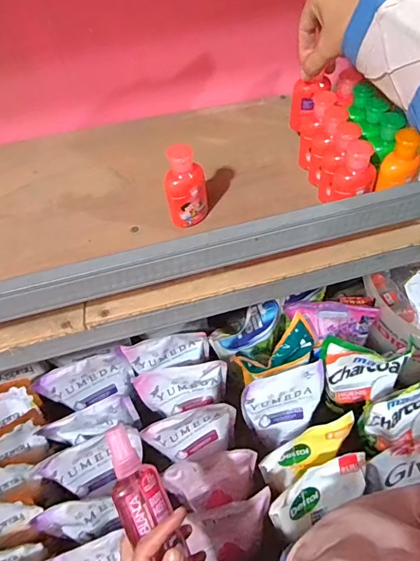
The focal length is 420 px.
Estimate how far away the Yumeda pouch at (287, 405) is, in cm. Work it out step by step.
Edge pixels: (241, 413), (324, 386)
True size ≈ 13.3 cm
Size in the image = √((324 - 241)² + (413 - 386)²) = 87 px
Distance = focal length × true size / size in the image = 420 × 13.3 / 87 = 64.2 cm
